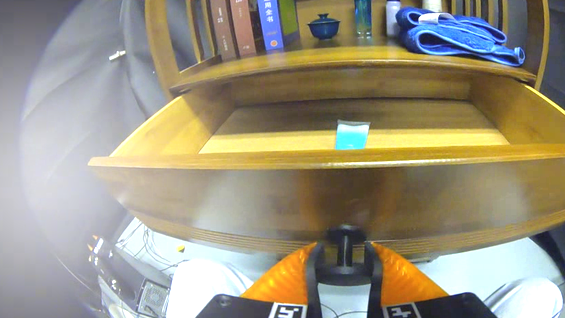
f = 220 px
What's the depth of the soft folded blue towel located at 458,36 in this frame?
It's roughly 181 mm from the lens.
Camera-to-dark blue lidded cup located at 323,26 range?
About 389 mm from the camera.
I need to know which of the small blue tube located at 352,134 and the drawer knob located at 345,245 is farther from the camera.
The farther one is the small blue tube.
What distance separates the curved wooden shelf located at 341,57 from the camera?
That's 242 mm.
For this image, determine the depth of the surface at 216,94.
Somewhere near 395 mm.
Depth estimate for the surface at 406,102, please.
The surface at 406,102 sits about 333 mm away.
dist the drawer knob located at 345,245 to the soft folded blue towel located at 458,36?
~312 mm
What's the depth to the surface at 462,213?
Maybe 104 mm.
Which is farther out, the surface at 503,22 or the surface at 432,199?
Looks like the surface at 503,22.
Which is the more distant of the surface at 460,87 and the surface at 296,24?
The surface at 296,24, by depth.
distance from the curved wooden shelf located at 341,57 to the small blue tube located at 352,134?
Close to 113 mm.
